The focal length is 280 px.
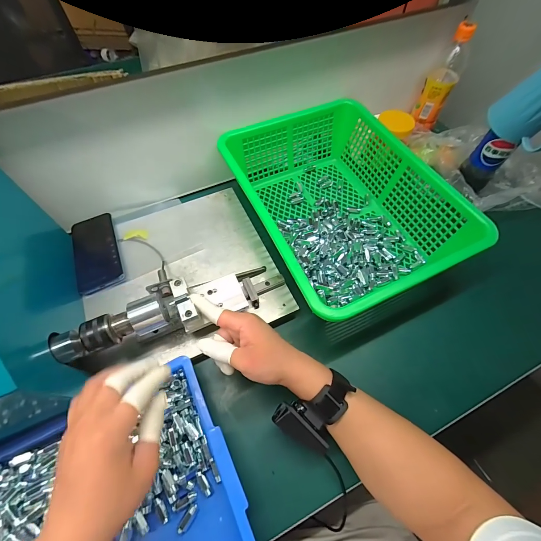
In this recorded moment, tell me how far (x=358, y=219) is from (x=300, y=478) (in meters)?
0.437

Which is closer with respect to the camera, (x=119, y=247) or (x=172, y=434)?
(x=172, y=434)

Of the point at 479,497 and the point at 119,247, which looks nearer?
the point at 479,497

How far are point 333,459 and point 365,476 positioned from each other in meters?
0.039

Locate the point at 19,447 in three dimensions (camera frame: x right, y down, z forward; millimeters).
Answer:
(-315, 222, 348)

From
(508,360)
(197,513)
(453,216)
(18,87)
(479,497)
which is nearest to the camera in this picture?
(479,497)

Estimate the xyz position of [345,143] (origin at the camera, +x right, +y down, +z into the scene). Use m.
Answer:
(0.164, -0.278, 0.607)

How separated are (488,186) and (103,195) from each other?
76.7cm

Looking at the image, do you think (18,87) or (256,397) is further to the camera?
(18,87)

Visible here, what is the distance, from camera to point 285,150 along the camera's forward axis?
579mm

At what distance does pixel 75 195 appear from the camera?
46.7 cm

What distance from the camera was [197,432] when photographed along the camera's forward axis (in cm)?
35.4

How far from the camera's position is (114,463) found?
0.738 ft

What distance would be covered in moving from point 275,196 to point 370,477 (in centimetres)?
49.0

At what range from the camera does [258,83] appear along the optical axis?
0.689m

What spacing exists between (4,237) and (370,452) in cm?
59.9

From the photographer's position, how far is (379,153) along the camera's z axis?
54.0 cm

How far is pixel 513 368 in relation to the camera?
66.1 cm

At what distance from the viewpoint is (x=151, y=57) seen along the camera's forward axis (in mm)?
414

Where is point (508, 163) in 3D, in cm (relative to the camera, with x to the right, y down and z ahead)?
(51.1, -23.0, 59.7)

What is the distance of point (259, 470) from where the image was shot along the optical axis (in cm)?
36.0

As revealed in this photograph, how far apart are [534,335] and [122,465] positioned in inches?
33.86

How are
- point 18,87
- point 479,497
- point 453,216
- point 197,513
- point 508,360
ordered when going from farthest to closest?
point 508,360, point 18,87, point 453,216, point 197,513, point 479,497
